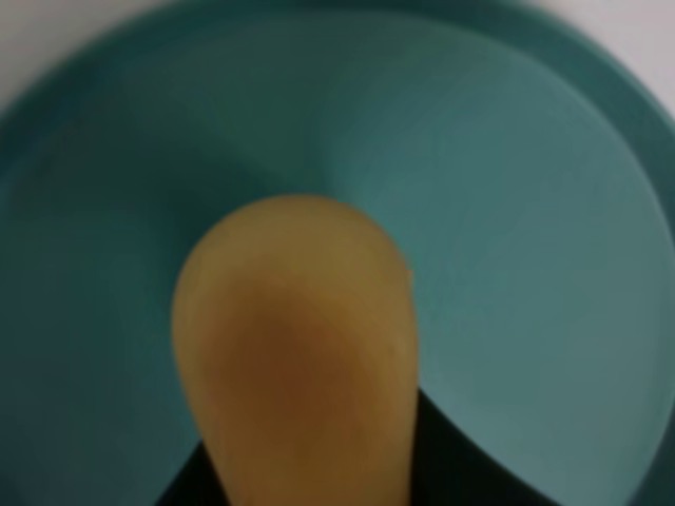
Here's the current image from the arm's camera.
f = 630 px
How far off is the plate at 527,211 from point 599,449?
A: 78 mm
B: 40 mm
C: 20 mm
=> A
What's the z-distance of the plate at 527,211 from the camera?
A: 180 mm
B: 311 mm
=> A
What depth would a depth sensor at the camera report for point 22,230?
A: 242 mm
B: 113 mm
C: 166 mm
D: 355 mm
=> C
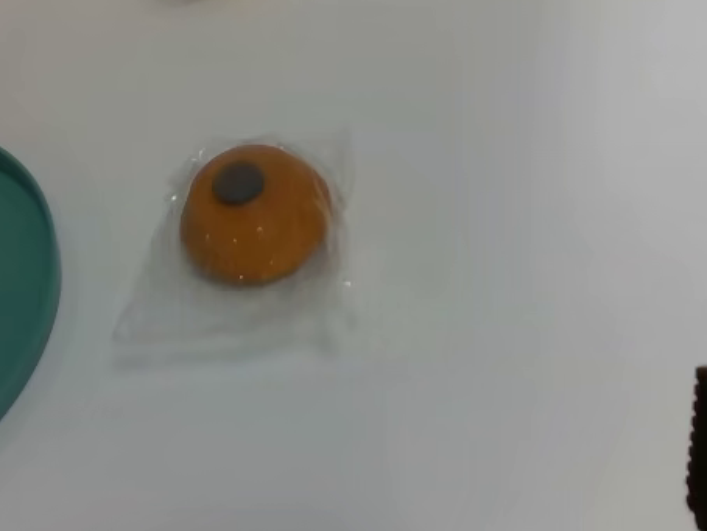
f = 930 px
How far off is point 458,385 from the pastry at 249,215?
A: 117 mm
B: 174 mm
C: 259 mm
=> A
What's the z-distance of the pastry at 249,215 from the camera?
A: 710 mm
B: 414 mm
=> B
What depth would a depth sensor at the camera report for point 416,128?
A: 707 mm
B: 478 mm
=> B
